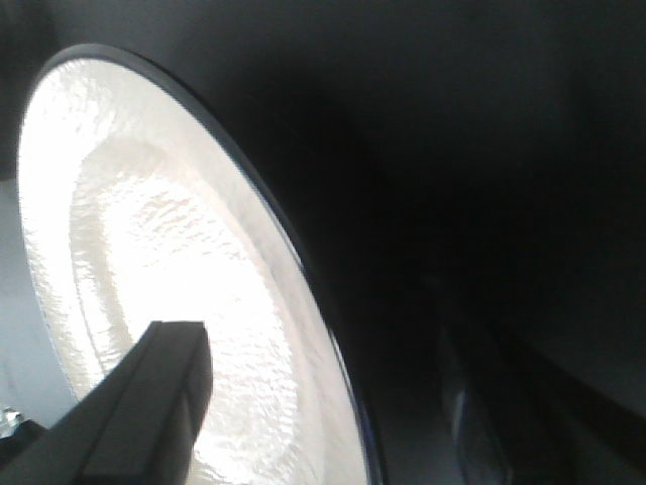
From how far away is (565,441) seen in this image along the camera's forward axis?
0.222 feet

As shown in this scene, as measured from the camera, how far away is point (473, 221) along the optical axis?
0.136 m

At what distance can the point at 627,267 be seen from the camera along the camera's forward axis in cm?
11.3

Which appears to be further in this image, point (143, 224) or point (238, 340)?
point (143, 224)

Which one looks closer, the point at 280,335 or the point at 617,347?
the point at 617,347

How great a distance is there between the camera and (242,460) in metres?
0.200

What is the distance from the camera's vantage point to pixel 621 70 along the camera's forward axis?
104 millimetres

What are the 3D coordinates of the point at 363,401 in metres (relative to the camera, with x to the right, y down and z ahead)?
(0.008, 0.035, 0.102)

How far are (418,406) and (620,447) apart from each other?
0.106 meters

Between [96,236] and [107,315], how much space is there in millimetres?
45

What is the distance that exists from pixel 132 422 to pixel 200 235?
4.60 inches

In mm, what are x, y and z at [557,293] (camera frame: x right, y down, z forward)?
(59, 16, 126)

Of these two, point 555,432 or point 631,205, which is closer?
point 555,432

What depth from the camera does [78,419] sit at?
0.074m

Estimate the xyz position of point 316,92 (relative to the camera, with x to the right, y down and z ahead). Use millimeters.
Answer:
(-2, -43, 158)

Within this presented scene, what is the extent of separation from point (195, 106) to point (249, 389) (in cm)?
11.9

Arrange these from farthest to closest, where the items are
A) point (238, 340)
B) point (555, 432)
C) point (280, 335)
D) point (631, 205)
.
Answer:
point (238, 340)
point (280, 335)
point (631, 205)
point (555, 432)

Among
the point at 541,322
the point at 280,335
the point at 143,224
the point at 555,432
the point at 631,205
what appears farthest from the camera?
the point at 143,224

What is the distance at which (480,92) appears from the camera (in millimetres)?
124

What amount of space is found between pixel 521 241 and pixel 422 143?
0.037m

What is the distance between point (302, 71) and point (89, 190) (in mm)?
115

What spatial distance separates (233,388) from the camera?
0.657ft

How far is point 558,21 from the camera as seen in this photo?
0.109m
